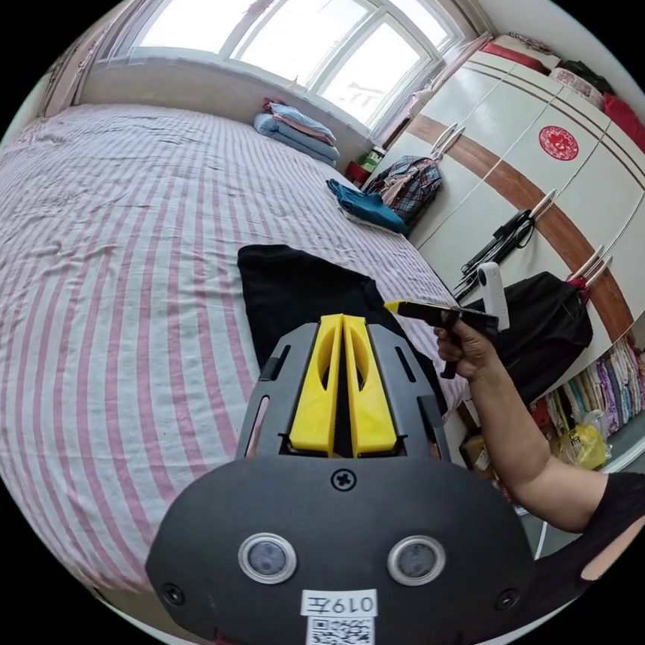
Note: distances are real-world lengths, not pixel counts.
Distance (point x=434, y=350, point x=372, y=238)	0.478 m.
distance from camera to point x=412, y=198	1.393 m.
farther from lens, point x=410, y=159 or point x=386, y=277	Point x=410, y=159.
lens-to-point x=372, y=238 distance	0.747 m.
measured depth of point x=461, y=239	1.314 m.
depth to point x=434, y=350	0.489 m.
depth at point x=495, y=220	1.083 m.
